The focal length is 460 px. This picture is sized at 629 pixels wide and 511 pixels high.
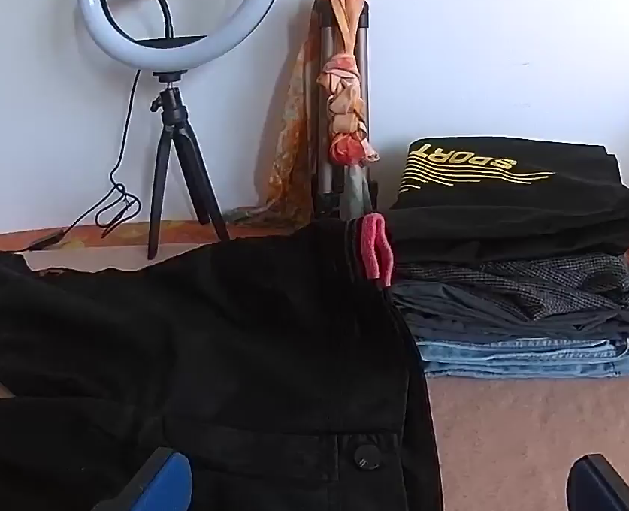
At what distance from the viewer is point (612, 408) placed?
1.011ft

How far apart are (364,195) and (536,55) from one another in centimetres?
29.4

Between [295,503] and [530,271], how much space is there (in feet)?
0.822

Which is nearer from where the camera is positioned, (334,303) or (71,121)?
(334,303)

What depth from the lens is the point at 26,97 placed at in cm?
64.0

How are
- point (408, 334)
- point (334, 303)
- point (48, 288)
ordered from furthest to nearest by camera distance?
point (48, 288) > point (334, 303) > point (408, 334)

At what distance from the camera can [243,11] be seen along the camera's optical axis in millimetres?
471

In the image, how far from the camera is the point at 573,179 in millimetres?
371

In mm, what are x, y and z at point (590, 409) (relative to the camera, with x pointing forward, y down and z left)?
(310, 120, -219)

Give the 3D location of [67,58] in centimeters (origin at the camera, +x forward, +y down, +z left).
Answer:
(60.8, -31.4, 38.9)

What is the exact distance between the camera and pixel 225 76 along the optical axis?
0.593 metres

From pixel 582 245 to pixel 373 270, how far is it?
0.536 feet

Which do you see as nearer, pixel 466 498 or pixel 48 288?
pixel 466 498

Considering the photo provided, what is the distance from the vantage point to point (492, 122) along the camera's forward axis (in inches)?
22.18

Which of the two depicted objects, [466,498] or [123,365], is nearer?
[466,498]

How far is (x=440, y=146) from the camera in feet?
1.712

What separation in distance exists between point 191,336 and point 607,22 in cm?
61.8

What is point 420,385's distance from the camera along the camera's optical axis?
1.035 feet

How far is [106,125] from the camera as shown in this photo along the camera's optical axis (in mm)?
651

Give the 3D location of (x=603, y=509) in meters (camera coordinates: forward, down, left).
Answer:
(0.073, 0.052, -0.060)

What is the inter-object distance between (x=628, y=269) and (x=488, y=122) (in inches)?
11.76

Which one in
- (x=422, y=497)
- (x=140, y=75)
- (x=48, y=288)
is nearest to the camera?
(x=422, y=497)

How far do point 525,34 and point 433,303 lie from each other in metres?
0.396
